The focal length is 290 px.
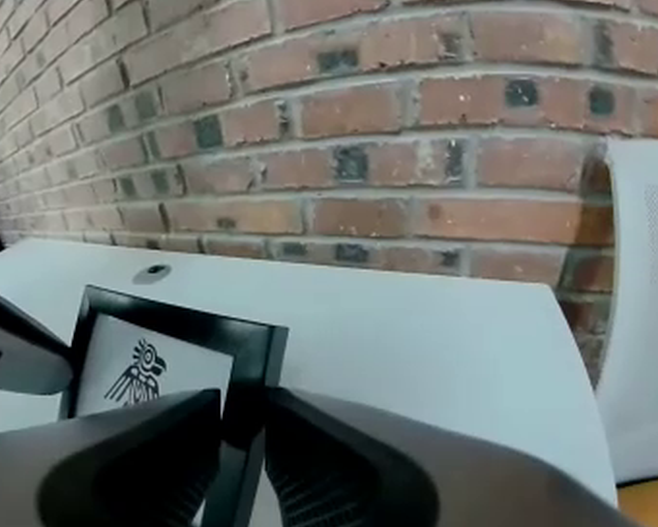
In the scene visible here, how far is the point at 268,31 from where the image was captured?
25.4 centimetres

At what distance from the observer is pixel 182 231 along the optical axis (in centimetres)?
42.2

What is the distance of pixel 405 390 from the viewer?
201 mm

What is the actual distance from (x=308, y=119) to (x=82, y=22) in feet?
1.34

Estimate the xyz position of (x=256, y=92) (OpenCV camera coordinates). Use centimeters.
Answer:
(-7.3, -19.3, 29.1)

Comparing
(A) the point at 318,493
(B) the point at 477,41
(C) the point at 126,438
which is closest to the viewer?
(C) the point at 126,438

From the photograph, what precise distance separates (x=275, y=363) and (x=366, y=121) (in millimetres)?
259

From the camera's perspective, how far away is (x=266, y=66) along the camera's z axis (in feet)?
0.90

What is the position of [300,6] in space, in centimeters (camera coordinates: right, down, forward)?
(-1.3, -25.5, 23.5)

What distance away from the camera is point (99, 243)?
502 mm

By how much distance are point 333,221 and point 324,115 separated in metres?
0.12

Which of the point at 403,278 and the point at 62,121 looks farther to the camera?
the point at 62,121

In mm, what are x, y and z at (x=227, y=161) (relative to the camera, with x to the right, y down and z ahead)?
(-125, -131, 343)

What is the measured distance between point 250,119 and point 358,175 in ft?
0.46

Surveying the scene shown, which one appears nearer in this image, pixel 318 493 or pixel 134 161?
pixel 318 493

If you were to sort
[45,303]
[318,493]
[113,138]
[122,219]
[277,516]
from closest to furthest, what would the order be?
1. [318,493]
2. [277,516]
3. [45,303]
4. [113,138]
5. [122,219]

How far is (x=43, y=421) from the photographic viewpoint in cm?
15.2

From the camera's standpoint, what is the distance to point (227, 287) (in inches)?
12.79

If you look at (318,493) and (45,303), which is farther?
(45,303)

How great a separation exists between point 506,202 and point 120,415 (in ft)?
1.14

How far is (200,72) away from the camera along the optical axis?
0.29 m

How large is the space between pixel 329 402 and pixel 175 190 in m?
0.40

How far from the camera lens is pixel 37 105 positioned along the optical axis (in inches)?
13.99
